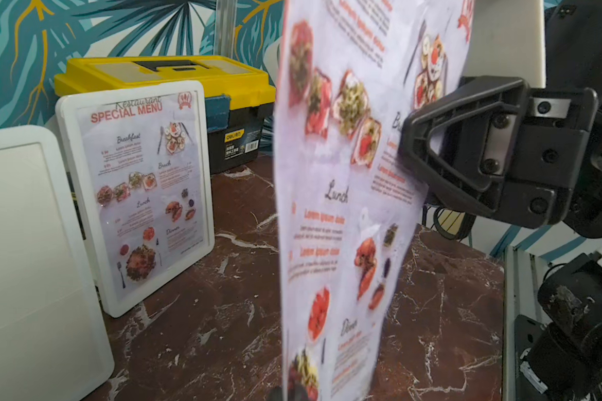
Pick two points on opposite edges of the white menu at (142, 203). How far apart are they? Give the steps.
Physical span: about 21.9 cm
Edges: (128, 89), (153, 291)
Span in pixels = sqrt((153 - 128)^2 + (291 - 89)^2) = 204 px
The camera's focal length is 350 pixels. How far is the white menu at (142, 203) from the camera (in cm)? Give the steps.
Depth = focal length * physical span / span in pixels = 350 * 21.9 / 204 = 37.6 cm
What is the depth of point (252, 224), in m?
0.583
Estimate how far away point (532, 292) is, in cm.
57.4
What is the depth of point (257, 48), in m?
0.827
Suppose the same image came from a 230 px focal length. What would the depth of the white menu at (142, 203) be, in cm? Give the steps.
Depth = focal length * physical span / span in pixels = 230 * 21.9 / 204 = 24.7 cm
